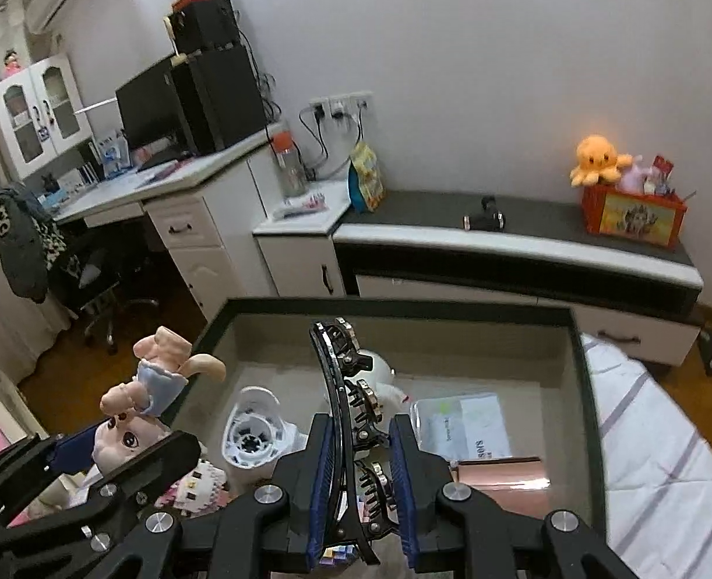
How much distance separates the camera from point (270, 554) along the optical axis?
57mm

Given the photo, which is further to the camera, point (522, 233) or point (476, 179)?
point (476, 179)

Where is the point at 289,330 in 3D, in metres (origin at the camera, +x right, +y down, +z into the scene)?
(-0.057, 0.035, 0.300)

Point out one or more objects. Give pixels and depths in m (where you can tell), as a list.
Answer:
- copper-coloured box (500, 476): 0.139 m
- quilted bed (658, 462)
- black hair clip (349, 403)
- low cabinet (518, 246): 0.923 m

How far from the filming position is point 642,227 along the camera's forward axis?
826 millimetres

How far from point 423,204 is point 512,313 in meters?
1.025

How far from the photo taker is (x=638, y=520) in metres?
0.134

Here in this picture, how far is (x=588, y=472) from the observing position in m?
0.143

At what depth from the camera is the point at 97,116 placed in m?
1.636

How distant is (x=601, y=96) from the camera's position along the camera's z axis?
0.828 m

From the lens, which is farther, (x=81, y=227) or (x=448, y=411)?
(x=81, y=227)

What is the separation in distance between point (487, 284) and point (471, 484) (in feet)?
3.131

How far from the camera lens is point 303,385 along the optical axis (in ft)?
0.908

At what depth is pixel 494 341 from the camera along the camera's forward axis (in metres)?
0.250

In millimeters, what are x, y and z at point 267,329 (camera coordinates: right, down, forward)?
(-77, 33, 305)

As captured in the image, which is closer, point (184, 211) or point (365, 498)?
point (365, 498)

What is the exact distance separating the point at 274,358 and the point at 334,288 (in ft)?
3.162

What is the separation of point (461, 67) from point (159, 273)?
2051 mm
